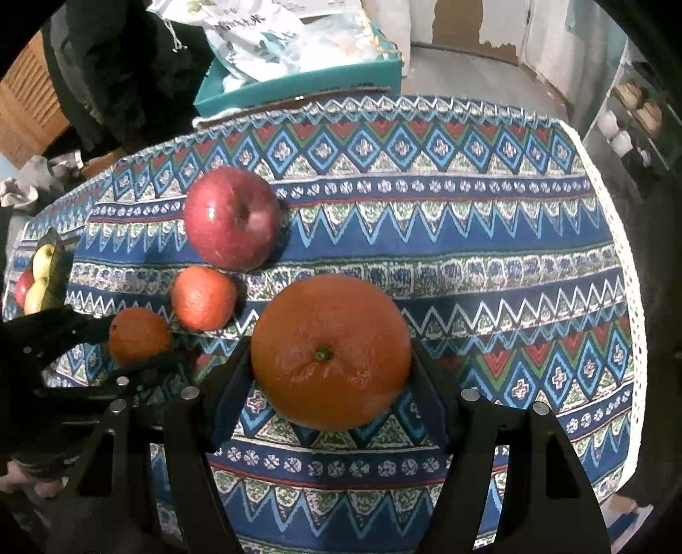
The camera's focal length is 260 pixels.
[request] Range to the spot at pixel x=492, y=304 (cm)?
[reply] around 15.8 cm
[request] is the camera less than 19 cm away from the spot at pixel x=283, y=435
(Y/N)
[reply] Y
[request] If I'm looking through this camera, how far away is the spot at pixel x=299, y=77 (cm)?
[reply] around 31.4 cm
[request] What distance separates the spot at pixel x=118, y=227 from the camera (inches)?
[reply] around 8.7 in
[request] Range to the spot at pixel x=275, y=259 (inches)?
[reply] around 7.8 in
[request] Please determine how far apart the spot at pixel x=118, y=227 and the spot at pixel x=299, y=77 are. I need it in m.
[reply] around 0.325 m
